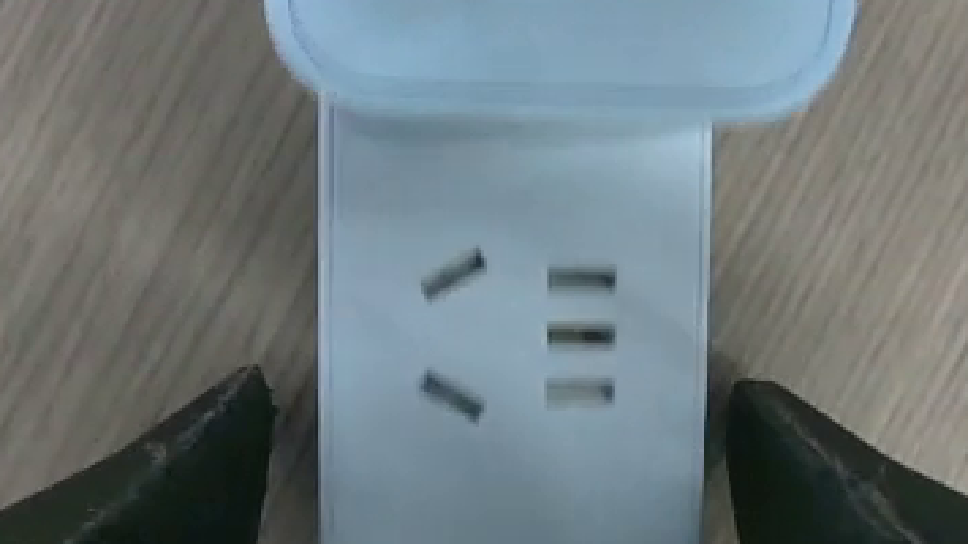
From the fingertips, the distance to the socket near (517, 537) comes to 3cm.
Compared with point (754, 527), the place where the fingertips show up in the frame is higher.
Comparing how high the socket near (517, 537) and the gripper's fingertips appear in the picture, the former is lower.
